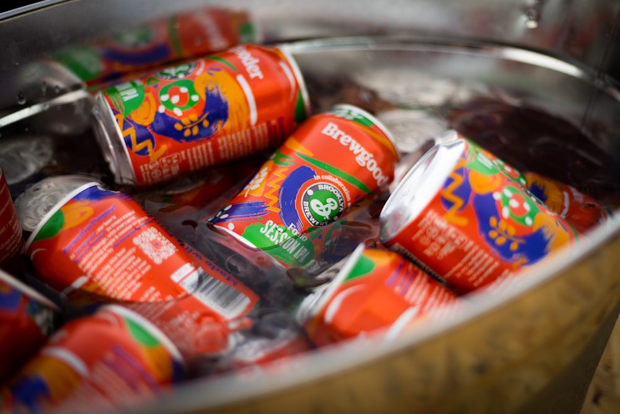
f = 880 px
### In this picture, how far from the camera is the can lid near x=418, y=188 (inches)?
16.7 inches.

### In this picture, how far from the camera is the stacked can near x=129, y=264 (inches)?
16.3 inches.

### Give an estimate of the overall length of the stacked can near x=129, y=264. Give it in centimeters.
11.6 centimeters.

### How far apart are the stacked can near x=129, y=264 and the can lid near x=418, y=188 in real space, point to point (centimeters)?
14.2 centimeters.

